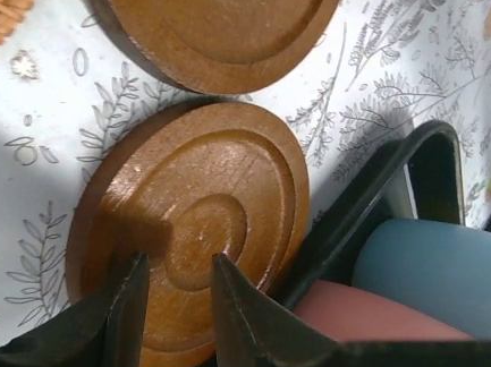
The wooden coaster at (x=219, y=8) is located 0.081 meters from the end effector's fingertips.
